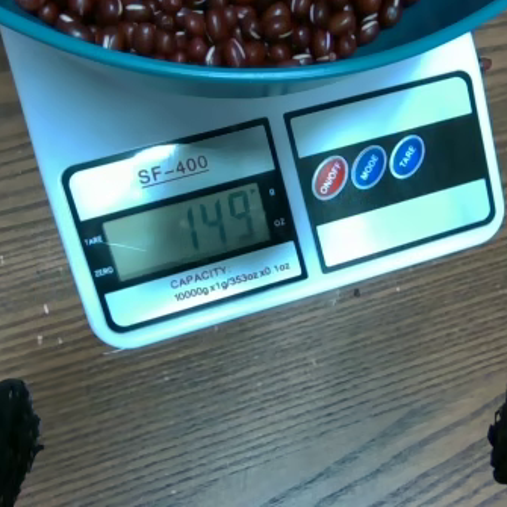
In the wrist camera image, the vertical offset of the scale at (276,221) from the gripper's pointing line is 0.003 metres up.
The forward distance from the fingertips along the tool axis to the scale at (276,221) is 0.081 metres.
